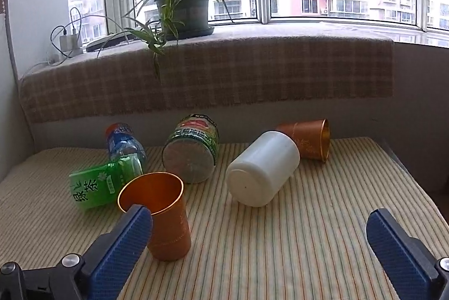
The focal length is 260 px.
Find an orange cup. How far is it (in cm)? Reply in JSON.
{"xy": [158, 192], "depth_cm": 28.2}
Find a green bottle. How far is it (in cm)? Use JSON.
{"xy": [94, 187], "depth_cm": 31.5}
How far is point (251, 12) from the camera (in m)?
1.190
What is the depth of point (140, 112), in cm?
53.5
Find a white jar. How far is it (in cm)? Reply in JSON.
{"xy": [263, 168], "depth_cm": 32.4}
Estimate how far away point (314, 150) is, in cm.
41.1
